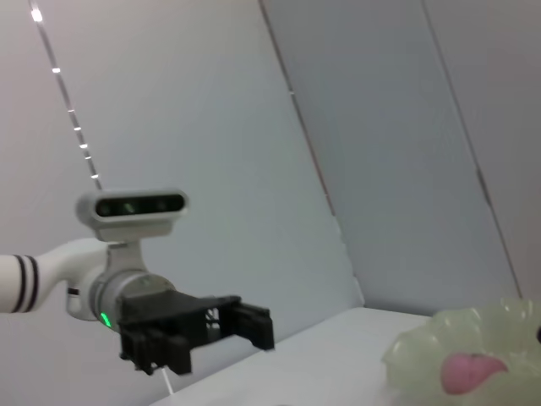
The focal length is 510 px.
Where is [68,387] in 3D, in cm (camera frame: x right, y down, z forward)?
(-33.2, 29.4, 82.6)

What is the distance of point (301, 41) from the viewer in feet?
3.027

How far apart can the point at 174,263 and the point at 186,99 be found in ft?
0.976

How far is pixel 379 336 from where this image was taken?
82.1 centimetres

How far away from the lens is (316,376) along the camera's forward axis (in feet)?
2.413

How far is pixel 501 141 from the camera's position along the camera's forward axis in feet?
1.996

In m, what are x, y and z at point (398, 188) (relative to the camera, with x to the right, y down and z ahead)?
(0.193, -0.025, 0.809)

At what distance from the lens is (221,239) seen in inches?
36.97

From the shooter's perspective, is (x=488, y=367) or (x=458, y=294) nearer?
(x=488, y=367)

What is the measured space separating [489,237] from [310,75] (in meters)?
0.434

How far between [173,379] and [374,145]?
1.723ft

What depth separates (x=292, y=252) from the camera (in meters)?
0.987

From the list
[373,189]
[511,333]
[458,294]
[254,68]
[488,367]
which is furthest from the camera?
[254,68]

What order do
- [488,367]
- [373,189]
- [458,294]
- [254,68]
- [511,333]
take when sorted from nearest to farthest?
[488,367], [511,333], [458,294], [373,189], [254,68]

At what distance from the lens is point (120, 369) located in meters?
0.857

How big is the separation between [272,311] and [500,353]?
17.92 inches

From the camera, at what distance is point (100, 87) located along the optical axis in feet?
2.889

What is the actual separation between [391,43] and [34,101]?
0.568m

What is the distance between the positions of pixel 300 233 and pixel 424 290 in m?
0.265

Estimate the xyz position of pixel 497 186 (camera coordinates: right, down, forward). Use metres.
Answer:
(0.273, -0.022, 0.636)

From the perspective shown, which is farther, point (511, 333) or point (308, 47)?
point (308, 47)

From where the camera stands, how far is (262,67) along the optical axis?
3.254ft

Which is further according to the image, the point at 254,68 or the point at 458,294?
the point at 254,68
